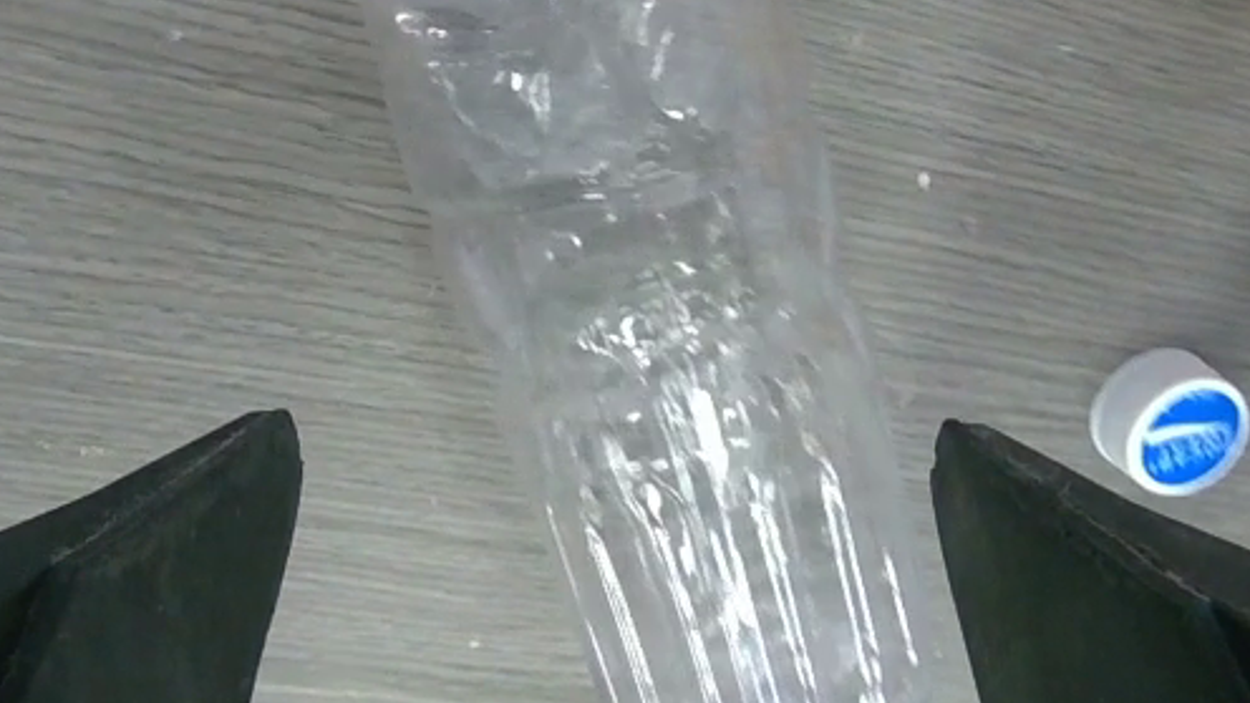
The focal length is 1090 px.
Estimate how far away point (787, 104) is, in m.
0.206
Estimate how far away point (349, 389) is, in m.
0.217
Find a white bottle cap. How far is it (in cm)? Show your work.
Location: (1168, 409)
Opposite edges: (1111, 375), (1229, 470)
Span in pixels = sqrt((1229 - 1111)**2 + (470 - 375)**2) = 151 px
Actual span ~ 3.3 cm
Depth = focal length * actual span / span in pixels = 1090 * 3.3 / 151 = 23.8 cm
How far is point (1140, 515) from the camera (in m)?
0.110
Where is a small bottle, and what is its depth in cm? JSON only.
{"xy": [729, 603], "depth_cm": 18.5}
